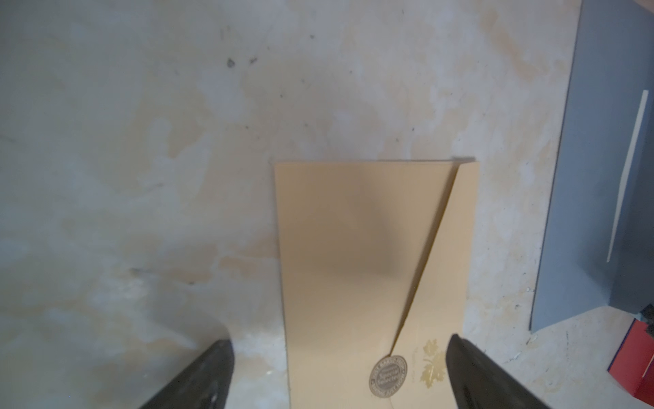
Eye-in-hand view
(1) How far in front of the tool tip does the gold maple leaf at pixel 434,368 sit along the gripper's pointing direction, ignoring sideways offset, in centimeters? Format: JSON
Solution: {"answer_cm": 2.5}
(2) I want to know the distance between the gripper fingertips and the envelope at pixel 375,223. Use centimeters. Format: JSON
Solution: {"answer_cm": 5.3}
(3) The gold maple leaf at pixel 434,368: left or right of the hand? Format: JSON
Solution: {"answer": "right"}
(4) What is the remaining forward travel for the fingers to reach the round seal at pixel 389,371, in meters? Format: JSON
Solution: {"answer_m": 0.016}
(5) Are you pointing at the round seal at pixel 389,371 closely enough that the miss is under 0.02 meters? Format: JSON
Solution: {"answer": false}
